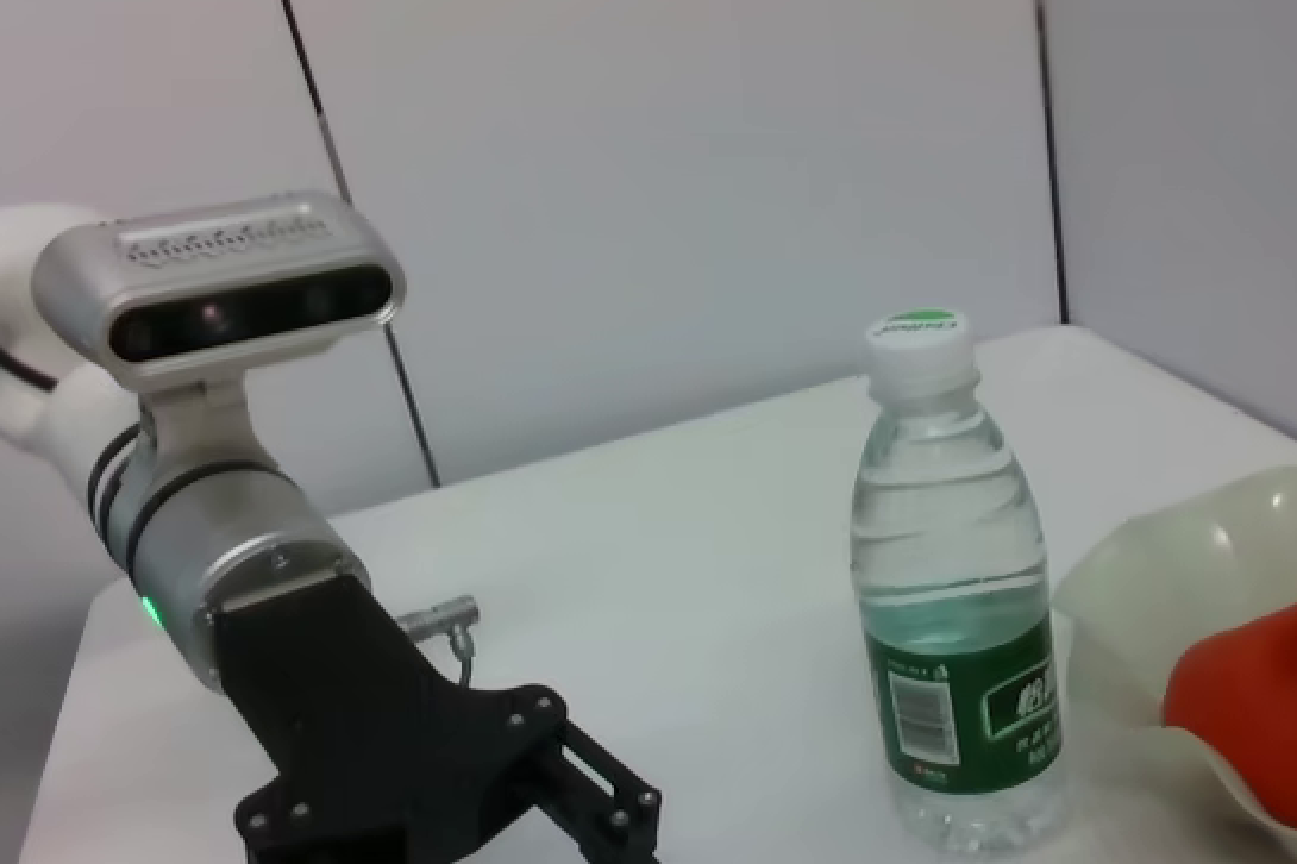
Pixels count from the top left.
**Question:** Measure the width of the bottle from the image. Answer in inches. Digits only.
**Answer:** 2.3

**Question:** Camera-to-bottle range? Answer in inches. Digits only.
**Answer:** 17.2

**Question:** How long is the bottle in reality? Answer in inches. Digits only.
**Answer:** 7.1

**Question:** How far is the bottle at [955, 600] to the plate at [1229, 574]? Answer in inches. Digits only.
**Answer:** 6.6

